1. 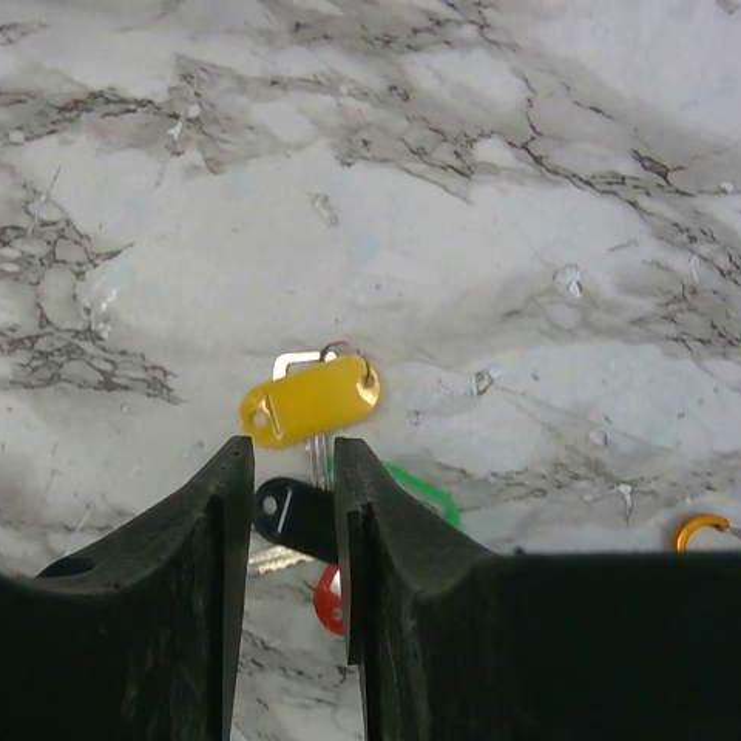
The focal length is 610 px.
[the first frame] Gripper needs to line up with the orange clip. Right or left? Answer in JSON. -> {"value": "right"}
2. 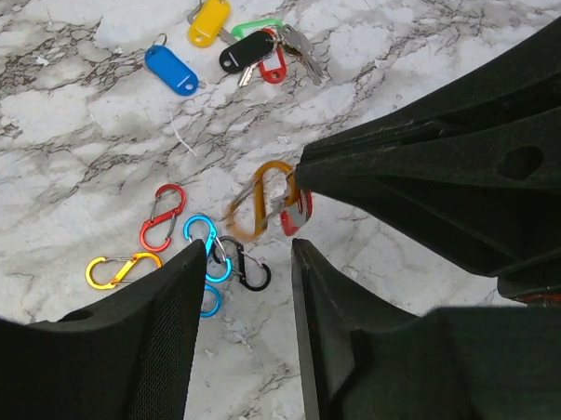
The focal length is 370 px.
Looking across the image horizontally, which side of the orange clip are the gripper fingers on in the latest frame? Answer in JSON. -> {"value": "right"}
